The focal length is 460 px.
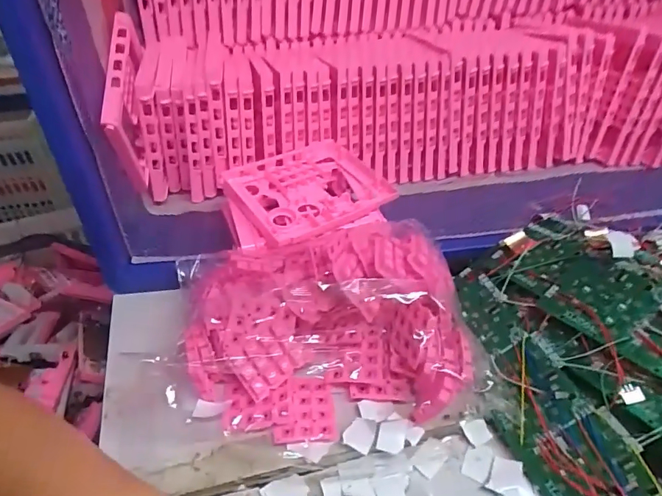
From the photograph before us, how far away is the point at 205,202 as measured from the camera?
0.606 metres

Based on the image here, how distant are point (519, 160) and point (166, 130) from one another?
48.0 cm

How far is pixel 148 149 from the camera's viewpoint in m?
0.544

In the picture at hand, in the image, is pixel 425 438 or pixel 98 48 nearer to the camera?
pixel 425 438

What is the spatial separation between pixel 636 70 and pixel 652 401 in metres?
0.440

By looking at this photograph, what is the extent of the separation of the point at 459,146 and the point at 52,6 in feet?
1.599

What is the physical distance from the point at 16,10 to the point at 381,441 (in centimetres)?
43.1

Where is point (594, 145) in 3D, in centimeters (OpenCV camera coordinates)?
(35.6, -14.0, 65.2)

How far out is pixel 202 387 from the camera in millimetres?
372

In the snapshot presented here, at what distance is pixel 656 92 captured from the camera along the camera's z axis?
0.600 m

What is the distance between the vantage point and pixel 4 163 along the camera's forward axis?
1532 mm

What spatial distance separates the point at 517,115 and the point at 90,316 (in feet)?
2.600

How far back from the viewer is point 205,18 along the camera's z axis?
2.026 feet

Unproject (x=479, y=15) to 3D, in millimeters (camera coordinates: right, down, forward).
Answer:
(206, -328, 661)

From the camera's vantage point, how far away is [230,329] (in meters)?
0.389

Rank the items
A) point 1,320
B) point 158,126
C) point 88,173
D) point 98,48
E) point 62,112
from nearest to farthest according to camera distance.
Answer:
1. point 62,112
2. point 88,173
3. point 98,48
4. point 158,126
5. point 1,320

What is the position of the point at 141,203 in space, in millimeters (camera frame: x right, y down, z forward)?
(-242, -57, 565)

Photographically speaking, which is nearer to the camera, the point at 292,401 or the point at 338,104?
the point at 292,401

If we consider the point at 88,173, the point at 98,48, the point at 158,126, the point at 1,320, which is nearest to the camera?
the point at 88,173

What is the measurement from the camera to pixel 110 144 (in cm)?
46.8

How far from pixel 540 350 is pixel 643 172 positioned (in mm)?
394

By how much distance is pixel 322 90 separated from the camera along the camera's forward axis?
565 millimetres

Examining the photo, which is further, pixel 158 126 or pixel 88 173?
pixel 158 126
